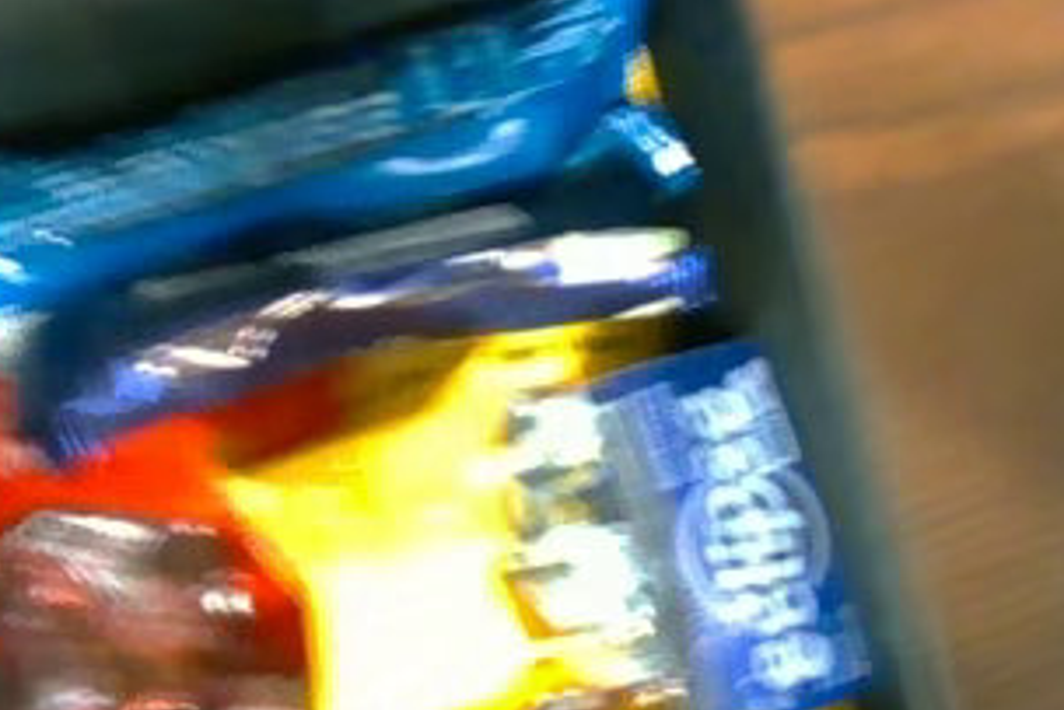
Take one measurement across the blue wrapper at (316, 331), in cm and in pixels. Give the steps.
Actual size ~ 12.9 cm
Endpoints: (28, 401), (688, 242)
Size in pixels = sqrt((688 - 28)**2 + (401 - 242)**2) = 679 px
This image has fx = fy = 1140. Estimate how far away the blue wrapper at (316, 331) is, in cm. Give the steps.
Depth = focal length * actual size / size in pixels = 1140 * 12.9 / 679 = 21.7 cm
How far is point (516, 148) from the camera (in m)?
0.226
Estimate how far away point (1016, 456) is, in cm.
30.3
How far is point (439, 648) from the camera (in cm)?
21.1
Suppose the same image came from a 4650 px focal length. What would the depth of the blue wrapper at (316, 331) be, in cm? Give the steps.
Depth = focal length * actual size / size in pixels = 4650 * 12.9 / 679 = 88.3 cm
